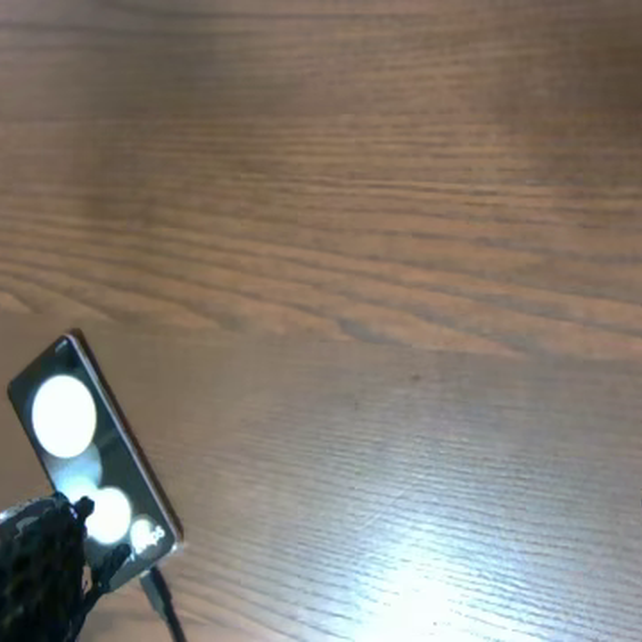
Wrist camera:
how much further does the gripper need to advance to be level with the phone
Answer in centimeters.
23.6 cm
quick check: the phone left or right of the tool tip
left
